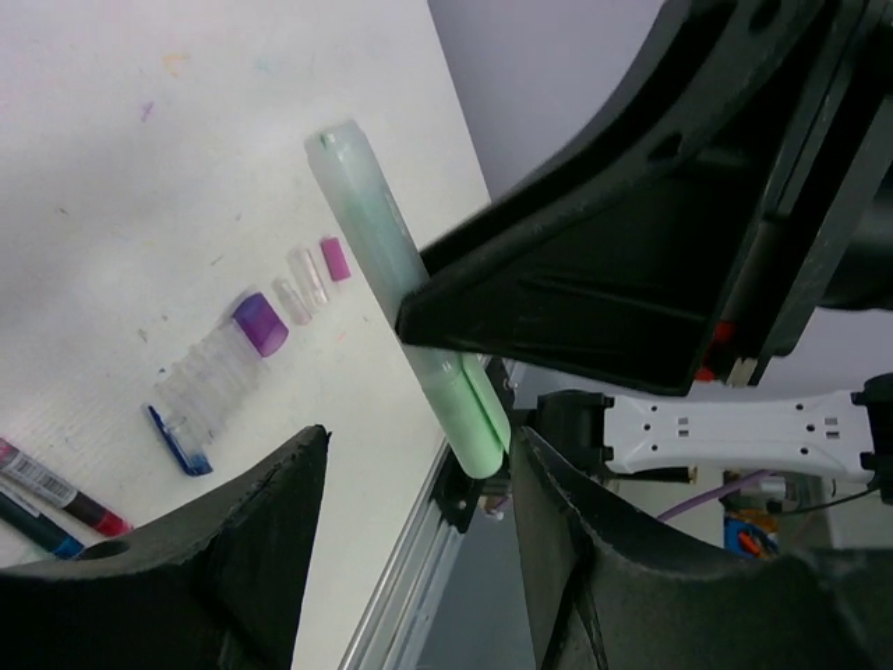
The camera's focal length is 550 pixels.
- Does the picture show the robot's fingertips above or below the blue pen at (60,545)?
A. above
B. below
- A. above
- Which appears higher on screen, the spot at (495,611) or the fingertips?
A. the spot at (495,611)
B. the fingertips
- B. the fingertips
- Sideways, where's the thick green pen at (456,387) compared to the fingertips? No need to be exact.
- 1 cm right.
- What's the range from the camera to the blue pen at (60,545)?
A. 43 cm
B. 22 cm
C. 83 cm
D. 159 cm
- B. 22 cm
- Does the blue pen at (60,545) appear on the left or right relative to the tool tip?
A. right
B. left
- B. left
